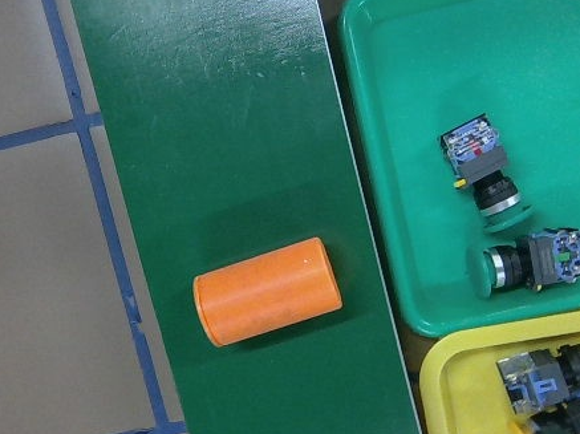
1. What depth does the camera see the spot at (x=280, y=177) at?
A) 39.1 centimeters B) 9.0 centimeters C) 18.8 centimeters D) 81.4 centimeters
A
2. I want the one farther from the camera, the spot at (x=183, y=11) or the spot at (x=53, y=169).
A) the spot at (x=183, y=11) B) the spot at (x=53, y=169)
B
3. Estimate the camera's range to the spot at (x=73, y=108).
A) 95.0 centimeters B) 22.8 centimeters C) 46.5 centimeters
C
4. Estimate the distance that separates the spot at (x=280, y=177) and the spot at (x=47, y=98).
A) 14.1 centimeters B) 9.8 centimeters C) 20.2 centimeters
C
